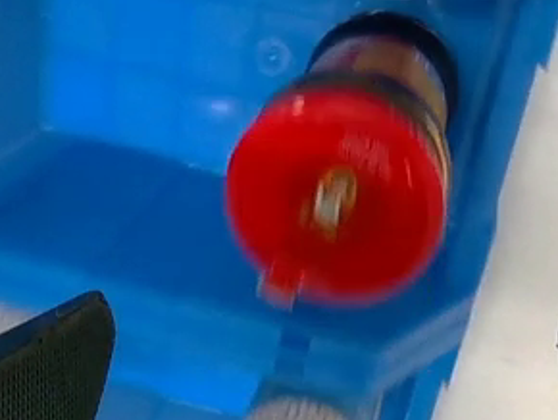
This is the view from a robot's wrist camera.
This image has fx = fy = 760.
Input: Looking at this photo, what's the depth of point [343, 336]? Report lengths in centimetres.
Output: About 27.9 centimetres from the camera.
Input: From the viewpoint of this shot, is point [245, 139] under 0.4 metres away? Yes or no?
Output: yes
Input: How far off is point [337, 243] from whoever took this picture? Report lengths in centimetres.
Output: I'd say 22.6 centimetres.
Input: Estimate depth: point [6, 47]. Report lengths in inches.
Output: It's about 13.6 inches away.
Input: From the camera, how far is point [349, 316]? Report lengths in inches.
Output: Estimated at 11.4 inches.
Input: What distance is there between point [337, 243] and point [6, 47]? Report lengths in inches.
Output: Close to 7.8 inches.
